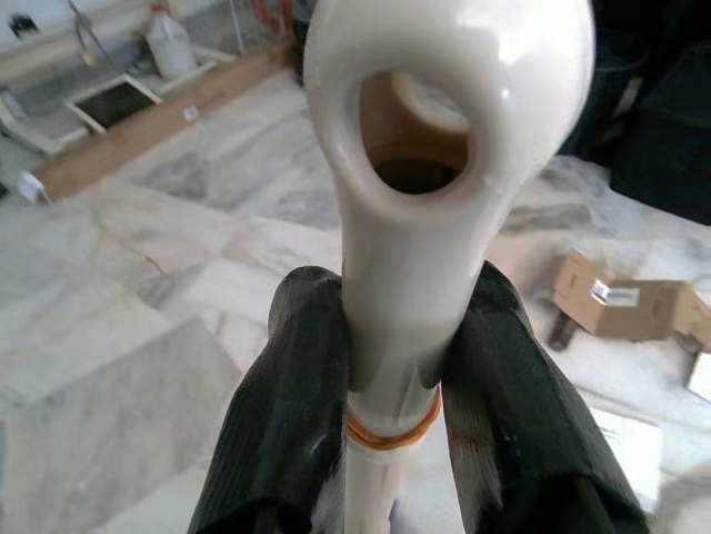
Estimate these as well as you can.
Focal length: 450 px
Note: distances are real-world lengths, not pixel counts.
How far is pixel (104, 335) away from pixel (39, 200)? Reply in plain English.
Estimated: 58.9 centimeters.
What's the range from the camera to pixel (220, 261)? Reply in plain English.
Its depth is about 109.2 centimeters.
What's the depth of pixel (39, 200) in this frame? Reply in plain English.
The depth is 129.0 centimeters.
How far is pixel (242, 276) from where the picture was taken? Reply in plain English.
Pixel (242, 276) sits about 105.6 centimeters away.
